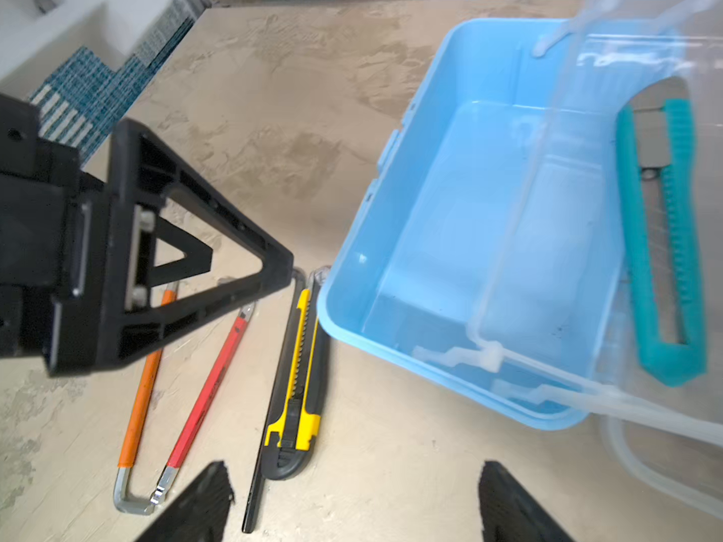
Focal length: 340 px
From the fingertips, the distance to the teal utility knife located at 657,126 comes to 22.4 cm.
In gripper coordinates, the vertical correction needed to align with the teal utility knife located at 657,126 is 8.0 cm up.
